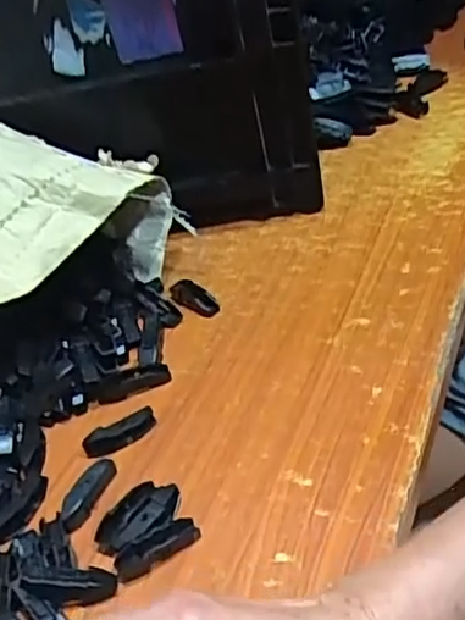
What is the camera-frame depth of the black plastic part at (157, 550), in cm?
43.6
